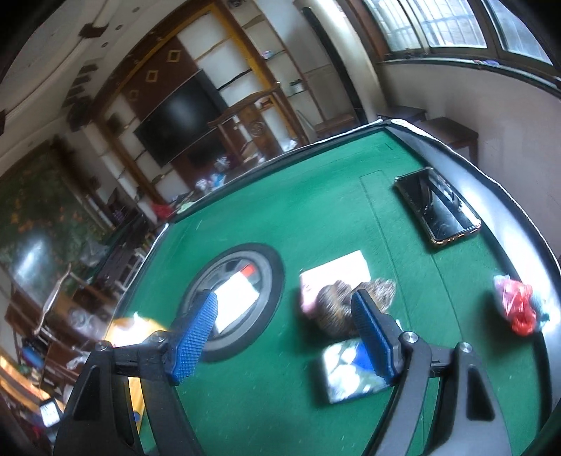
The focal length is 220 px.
Can you tell me whether the dark phone at (438, 207) or the surface at (174, 160) is closer to the camera?
Answer:
The dark phone at (438, 207).
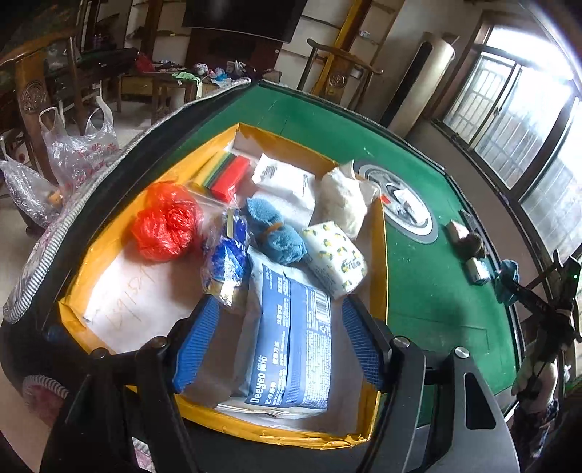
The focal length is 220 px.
Can you tell me whether the red bag at (165, 221) or the desk at (436, 290) is closer to the camera?
Answer:
The red bag.
